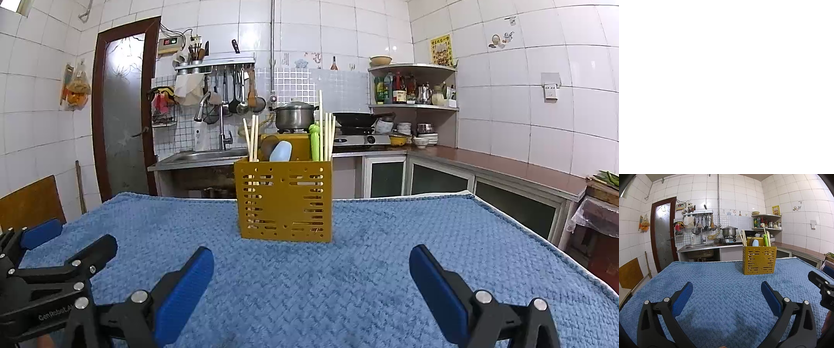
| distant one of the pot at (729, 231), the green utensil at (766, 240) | the pot |
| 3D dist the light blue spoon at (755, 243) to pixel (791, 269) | 26 cm |
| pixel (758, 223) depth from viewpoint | 171 cm |
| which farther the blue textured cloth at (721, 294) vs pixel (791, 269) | pixel (791, 269) |
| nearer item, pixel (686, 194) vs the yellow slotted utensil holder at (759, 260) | the yellow slotted utensil holder at (759, 260) |
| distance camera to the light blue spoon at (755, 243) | 38 cm |
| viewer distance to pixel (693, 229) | 131 cm |
